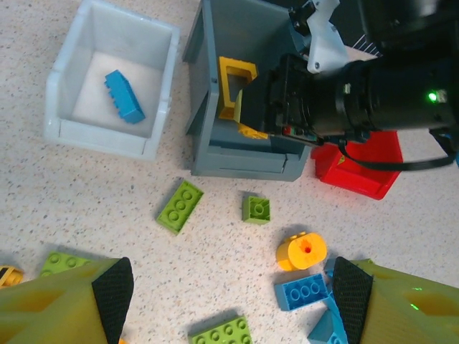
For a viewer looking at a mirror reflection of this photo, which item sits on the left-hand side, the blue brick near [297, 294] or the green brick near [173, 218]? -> the blue brick
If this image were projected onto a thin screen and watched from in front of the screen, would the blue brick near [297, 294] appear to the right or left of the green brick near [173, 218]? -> right
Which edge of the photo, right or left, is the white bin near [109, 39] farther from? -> right
